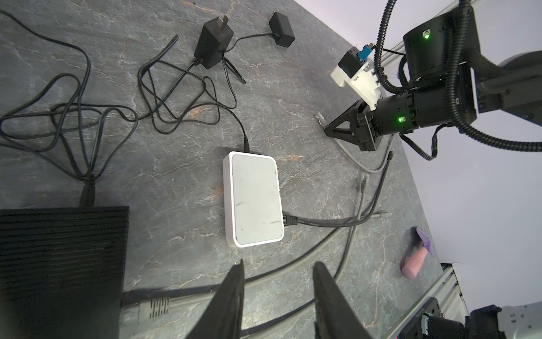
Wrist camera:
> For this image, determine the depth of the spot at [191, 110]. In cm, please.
23.9
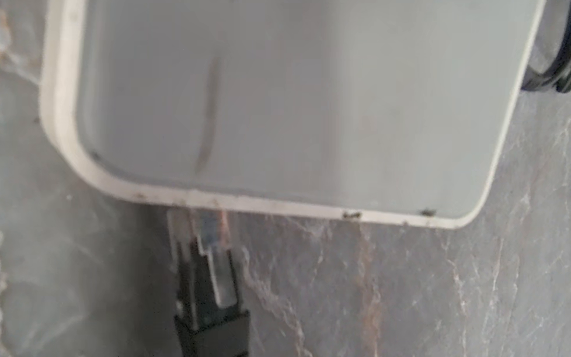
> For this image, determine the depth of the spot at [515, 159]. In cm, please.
17.9
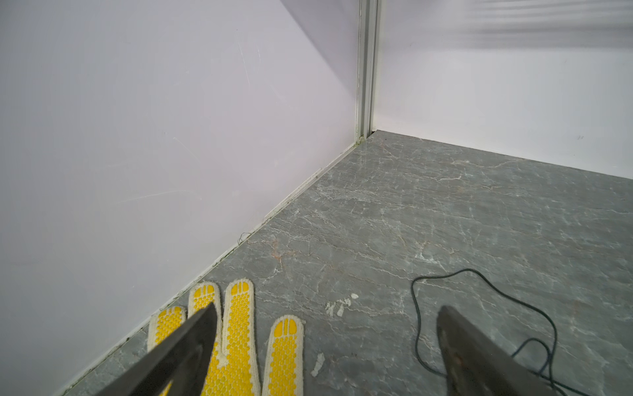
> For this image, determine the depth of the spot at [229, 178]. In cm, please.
32.2
